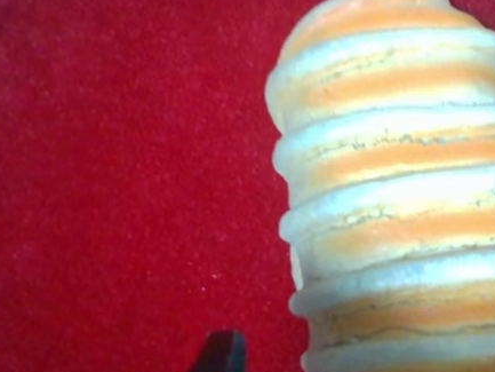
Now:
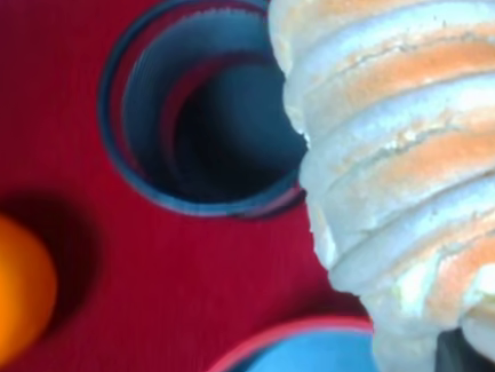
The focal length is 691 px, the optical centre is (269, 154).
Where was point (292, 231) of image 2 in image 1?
out of view
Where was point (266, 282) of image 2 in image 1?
out of view
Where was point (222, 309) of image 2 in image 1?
out of view
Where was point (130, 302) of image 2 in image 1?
out of view
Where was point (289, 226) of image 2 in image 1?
out of view
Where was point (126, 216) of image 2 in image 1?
out of view
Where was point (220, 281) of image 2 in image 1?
out of view
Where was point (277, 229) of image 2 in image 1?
out of view
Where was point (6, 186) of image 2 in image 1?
out of view
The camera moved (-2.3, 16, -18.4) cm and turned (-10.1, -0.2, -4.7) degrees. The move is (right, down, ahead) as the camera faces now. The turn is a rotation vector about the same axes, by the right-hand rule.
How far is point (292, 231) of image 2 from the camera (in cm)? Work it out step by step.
In image 1: out of view, so can't triangulate
Depth by eye ≈ 33.5 cm
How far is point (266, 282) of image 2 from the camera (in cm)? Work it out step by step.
In image 1: out of view, so can't triangulate
Depth by eye ≈ 33.4 cm
